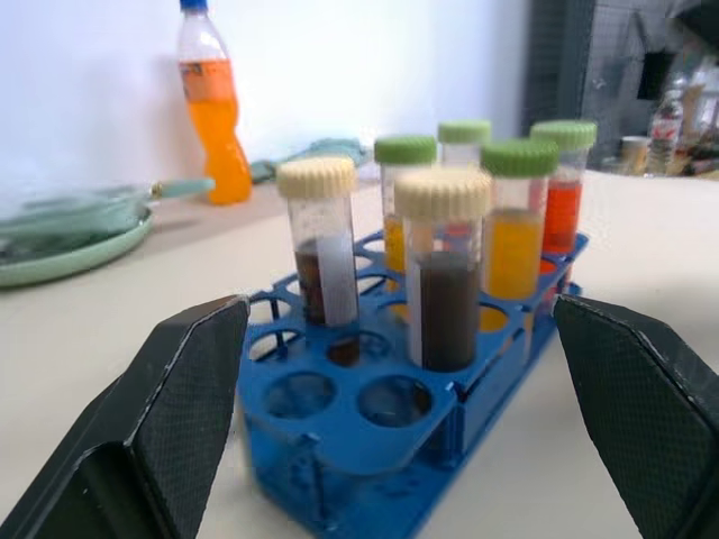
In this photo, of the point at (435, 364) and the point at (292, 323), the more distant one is the point at (292, 323).
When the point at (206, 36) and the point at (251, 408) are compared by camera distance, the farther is the point at (206, 36).
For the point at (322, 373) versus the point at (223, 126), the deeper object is the point at (223, 126).
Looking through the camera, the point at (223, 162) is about 24.2 inches away.
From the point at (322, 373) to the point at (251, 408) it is 1.3 inches.
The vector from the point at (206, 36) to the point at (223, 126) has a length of 4.3 inches.
